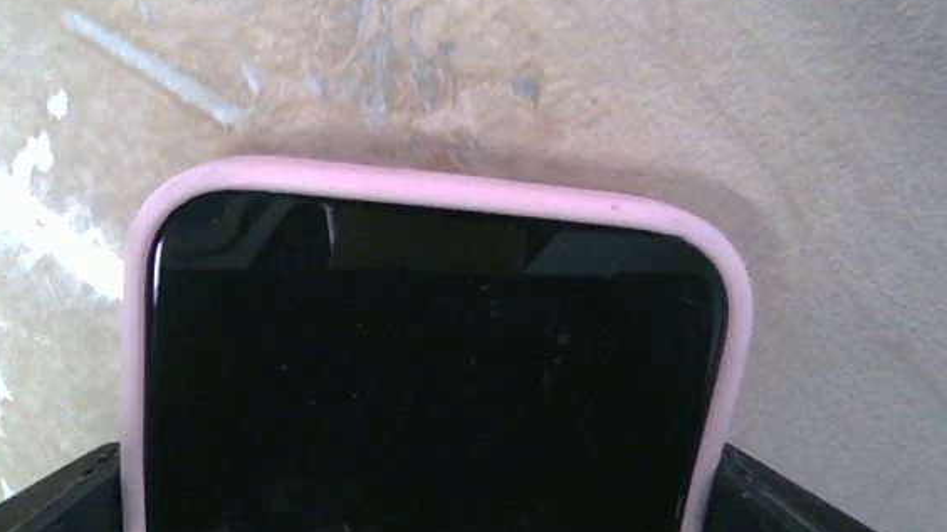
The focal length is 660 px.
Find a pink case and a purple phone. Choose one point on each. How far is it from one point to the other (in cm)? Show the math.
Pink case: pixel (299, 177), depth ≈ 7.9 cm
Purple phone: pixel (427, 400), depth ≈ 8.4 cm
Offset across the image ≈ 3.2 cm
Depth offset = 8.4 - 7.9 = 0.5 cm
Total distance = sqrt(offset across the image^2 + depth offset^2) = sqrt(3.2^2 + 0.5^2) = 3.2 cm
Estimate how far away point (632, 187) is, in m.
0.085
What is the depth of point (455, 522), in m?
0.087
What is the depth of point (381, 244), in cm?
8.0
